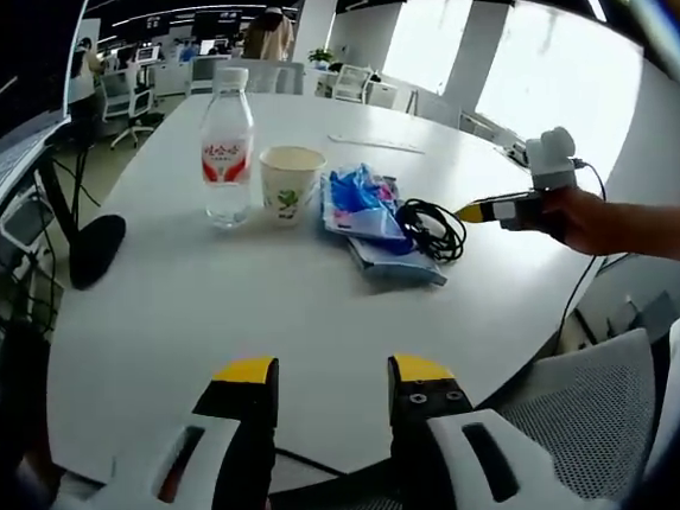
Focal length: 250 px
[INFO] range to the surface at x=222, y=174: 22 centimeters
[INFO] the surface at x=474, y=56 depth (from camera): 208 centimeters
[INFO] camera-to-surface at x=468, y=99 distance: 239 centimeters
[INFO] 3D distance between the surface at x=399, y=205 and the surface at x=468, y=99: 314 centimeters
